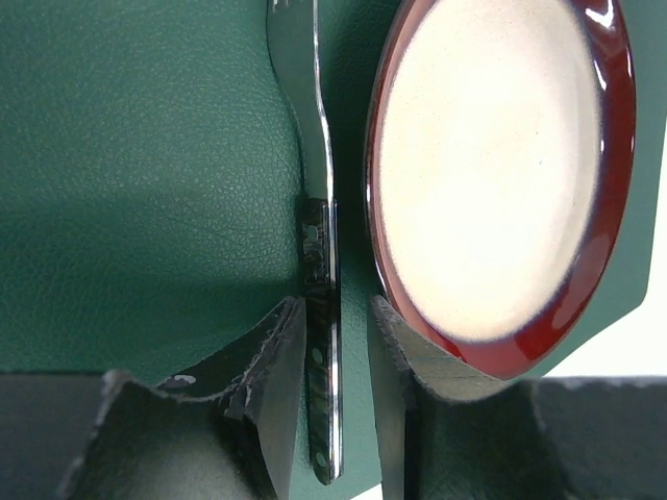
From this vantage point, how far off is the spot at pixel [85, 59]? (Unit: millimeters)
105 millimeters, roughly.
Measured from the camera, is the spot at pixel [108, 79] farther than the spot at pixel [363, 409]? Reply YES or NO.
NO
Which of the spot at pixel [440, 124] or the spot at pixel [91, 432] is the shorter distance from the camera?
The closer one is the spot at pixel [91, 432].
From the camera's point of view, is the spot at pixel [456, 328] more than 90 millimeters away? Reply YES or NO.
YES
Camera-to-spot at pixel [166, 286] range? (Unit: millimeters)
About 126 millimeters.
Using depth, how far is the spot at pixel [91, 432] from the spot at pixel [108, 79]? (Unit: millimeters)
Around 108 millimeters, point to point.
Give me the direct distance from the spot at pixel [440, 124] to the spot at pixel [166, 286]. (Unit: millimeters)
That's roughly 121 millimeters.
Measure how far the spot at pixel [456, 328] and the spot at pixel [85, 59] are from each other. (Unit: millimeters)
Around 174 millimeters, point to point.
